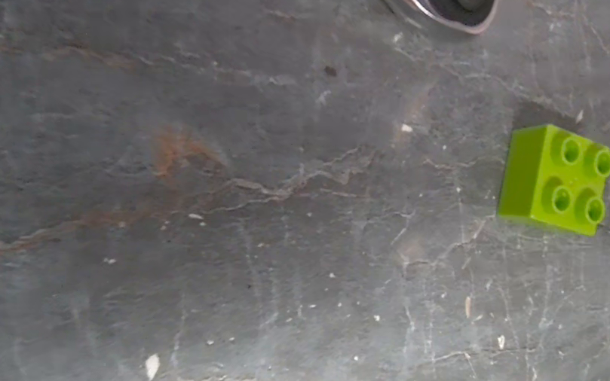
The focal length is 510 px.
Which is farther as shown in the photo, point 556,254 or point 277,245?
point 556,254

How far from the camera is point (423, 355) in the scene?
175mm

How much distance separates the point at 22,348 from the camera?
0.14 metres

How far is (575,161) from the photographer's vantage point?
0.17 meters

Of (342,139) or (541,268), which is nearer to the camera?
(342,139)

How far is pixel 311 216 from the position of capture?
0.538ft

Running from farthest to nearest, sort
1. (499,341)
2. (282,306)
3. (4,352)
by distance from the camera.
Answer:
(499,341) → (282,306) → (4,352)

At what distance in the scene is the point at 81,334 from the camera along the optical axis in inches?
5.68

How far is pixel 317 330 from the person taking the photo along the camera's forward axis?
164mm

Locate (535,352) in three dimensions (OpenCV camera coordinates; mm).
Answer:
(94, 61, 190)

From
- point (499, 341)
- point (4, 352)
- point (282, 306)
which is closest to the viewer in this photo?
point (4, 352)

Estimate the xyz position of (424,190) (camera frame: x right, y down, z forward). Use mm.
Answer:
(43, 0, 177)

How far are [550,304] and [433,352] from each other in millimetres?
56

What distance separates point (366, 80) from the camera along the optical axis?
0.17 m

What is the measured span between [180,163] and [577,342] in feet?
0.56

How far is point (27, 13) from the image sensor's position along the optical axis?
143mm

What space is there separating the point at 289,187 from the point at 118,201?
0.161 feet

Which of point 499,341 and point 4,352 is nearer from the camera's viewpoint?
point 4,352

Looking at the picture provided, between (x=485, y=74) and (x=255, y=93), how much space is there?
0.280 feet

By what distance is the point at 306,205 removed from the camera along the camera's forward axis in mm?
164

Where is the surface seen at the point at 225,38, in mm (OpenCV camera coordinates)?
(-22, -41, 158)

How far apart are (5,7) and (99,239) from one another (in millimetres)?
58

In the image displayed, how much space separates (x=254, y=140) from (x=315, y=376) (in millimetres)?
74
